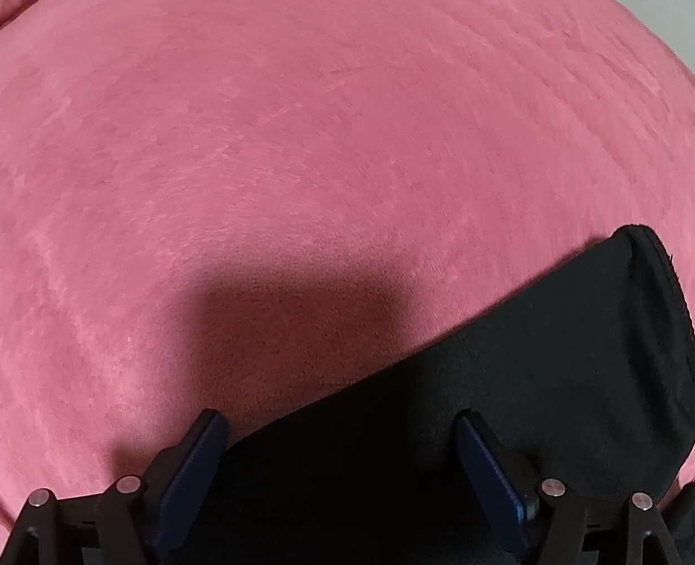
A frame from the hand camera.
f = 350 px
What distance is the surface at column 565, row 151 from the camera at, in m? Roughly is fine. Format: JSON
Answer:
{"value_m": 0.18}
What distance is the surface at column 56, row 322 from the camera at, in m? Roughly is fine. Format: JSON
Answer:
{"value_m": 0.12}
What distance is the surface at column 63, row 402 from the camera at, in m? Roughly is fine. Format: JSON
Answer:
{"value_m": 0.11}
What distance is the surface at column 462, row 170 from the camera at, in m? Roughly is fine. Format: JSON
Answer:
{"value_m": 0.16}
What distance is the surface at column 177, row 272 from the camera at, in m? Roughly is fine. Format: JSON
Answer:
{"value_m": 0.13}
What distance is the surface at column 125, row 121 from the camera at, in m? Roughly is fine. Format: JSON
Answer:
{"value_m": 0.16}
